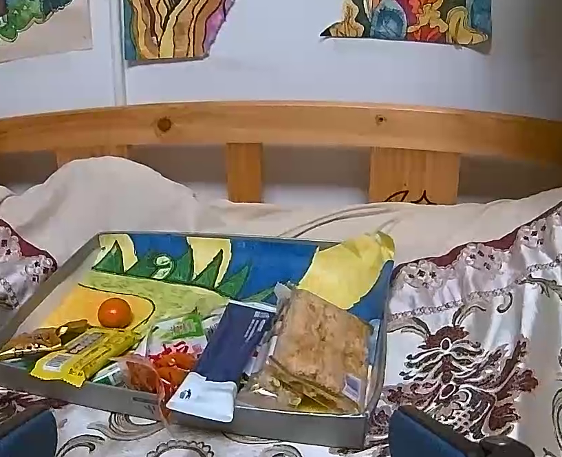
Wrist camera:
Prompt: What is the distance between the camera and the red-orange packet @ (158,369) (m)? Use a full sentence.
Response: Looking through the camera, the red-orange packet @ (158,369) is about 0.362 metres away.

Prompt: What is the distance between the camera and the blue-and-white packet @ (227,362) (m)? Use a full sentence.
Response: Looking through the camera, the blue-and-white packet @ (227,362) is about 0.375 metres away.

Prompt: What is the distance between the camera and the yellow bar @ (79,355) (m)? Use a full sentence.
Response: Looking through the camera, the yellow bar @ (79,355) is about 0.402 metres away.

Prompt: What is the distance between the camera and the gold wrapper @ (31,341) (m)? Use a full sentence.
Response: Looking through the camera, the gold wrapper @ (31,341) is about 0.428 metres away.

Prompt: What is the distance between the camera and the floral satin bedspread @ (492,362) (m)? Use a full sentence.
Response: Looking through the camera, the floral satin bedspread @ (492,362) is about 0.380 metres away.

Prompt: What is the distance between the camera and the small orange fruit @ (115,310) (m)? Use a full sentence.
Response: Looking through the camera, the small orange fruit @ (115,310) is about 0.494 metres away.

